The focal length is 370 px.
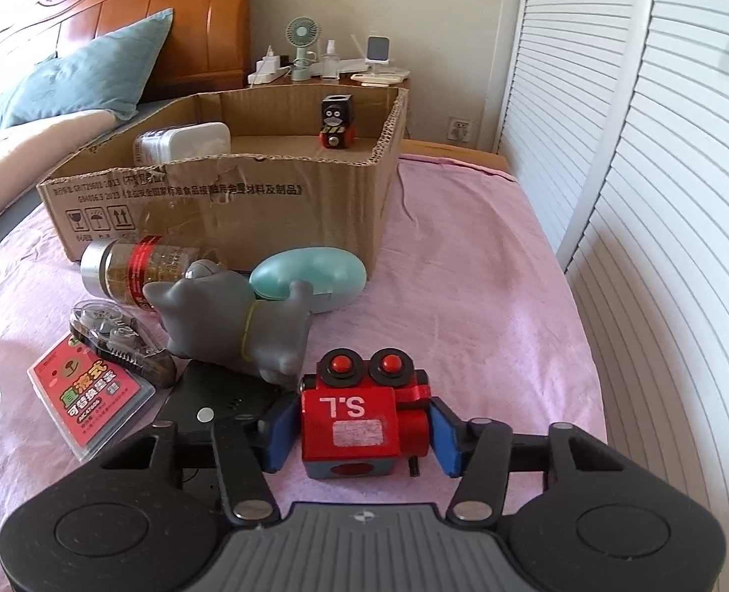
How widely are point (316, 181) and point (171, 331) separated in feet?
0.317

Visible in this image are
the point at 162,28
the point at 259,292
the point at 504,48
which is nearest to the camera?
the point at 259,292

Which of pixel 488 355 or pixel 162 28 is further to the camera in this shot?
pixel 162 28

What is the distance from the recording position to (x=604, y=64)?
445 millimetres

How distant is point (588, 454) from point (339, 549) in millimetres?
63

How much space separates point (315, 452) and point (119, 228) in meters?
0.198

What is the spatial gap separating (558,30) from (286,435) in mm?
962

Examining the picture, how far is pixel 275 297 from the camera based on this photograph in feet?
0.549

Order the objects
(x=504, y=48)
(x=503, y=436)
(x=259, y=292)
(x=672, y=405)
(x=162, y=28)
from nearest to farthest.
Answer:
(x=503, y=436) < (x=259, y=292) < (x=672, y=405) < (x=162, y=28) < (x=504, y=48)

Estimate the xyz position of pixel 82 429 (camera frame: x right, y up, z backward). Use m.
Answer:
(-0.134, -0.061, -0.130)

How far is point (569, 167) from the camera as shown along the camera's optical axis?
2.055ft

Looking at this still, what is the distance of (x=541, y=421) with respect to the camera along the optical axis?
154mm

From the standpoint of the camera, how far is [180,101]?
339mm

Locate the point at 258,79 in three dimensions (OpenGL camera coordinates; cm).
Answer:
(-30.6, 63.5, -91.8)

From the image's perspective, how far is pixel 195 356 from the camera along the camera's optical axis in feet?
0.501

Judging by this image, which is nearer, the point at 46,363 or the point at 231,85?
the point at 46,363

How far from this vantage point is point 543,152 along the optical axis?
2.524 ft

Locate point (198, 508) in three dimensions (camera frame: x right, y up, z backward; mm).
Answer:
(-29, -36, -52)

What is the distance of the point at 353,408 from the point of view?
11.9cm

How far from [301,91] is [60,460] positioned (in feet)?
1.278

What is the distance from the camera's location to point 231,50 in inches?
34.77

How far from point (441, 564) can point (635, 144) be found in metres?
0.526

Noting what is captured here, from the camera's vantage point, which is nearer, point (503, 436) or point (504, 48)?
point (503, 436)
